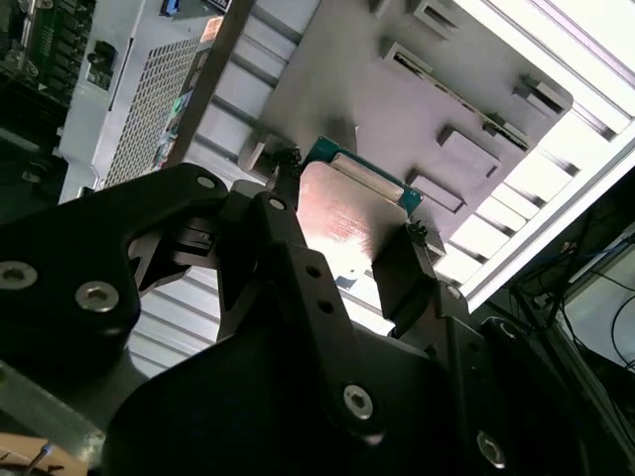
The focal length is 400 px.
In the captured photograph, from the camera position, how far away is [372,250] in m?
0.151

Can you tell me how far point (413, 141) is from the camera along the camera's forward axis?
34.7 cm

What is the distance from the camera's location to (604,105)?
1.085 ft

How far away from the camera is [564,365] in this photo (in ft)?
3.562

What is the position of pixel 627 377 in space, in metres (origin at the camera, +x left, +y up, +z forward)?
(-1.293, -0.586, 1.614)

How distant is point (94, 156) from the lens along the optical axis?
7.56 inches

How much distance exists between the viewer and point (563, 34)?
303mm

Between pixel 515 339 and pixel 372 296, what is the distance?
346 millimetres

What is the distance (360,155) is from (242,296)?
0.907 feet

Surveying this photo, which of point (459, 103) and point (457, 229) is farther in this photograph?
point (457, 229)

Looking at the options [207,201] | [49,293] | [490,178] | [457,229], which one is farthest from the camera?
[457,229]

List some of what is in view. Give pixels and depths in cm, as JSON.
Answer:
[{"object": "cpu", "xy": [342, 212], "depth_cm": 14.7}]

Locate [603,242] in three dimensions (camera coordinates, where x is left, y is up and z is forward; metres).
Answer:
(-0.923, -0.020, 1.248)

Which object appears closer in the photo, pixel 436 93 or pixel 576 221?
pixel 436 93

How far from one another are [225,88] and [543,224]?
0.330 m

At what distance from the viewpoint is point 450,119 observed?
336mm

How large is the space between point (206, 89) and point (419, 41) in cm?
17.4

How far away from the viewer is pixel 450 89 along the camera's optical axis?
319 mm
